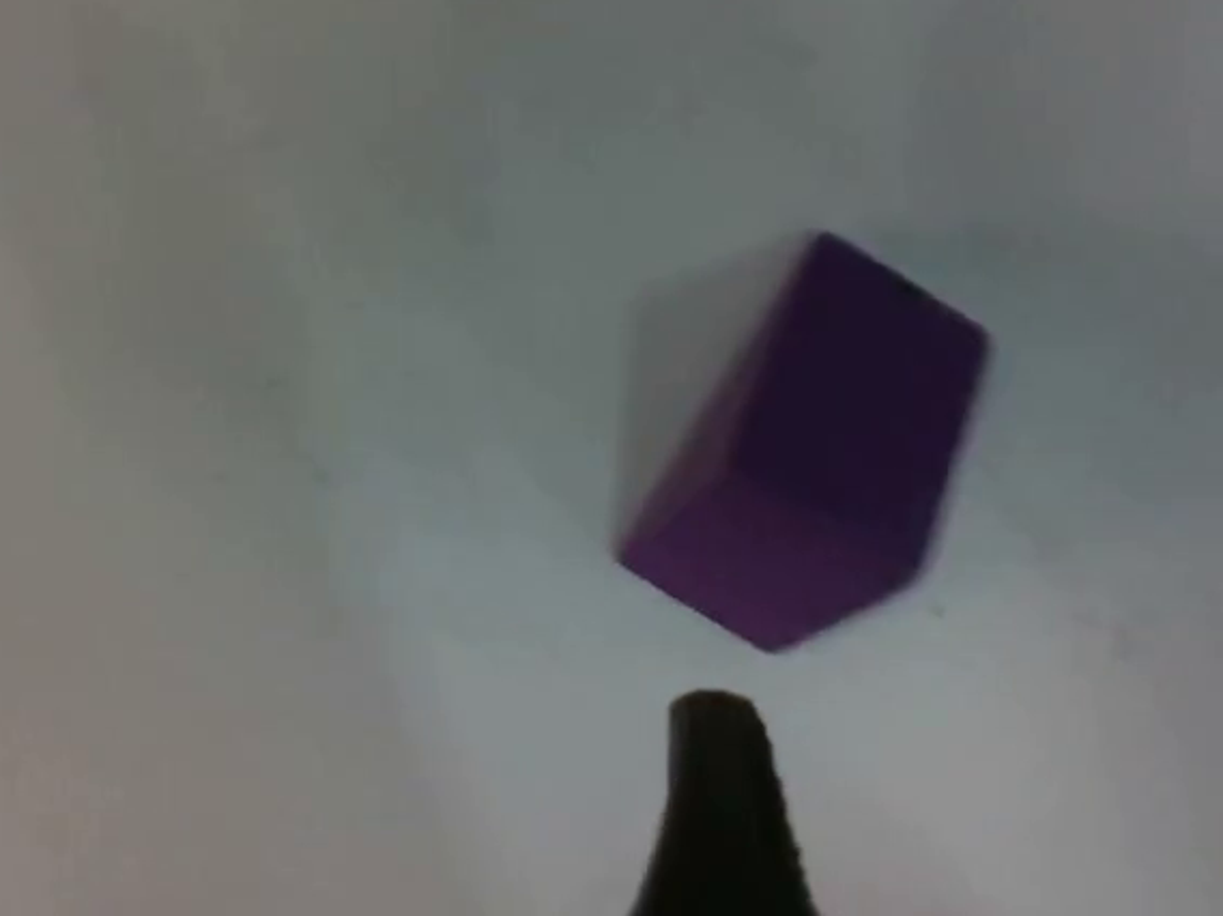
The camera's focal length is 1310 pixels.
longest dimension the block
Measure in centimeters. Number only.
5.7
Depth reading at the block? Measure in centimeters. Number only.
16.8
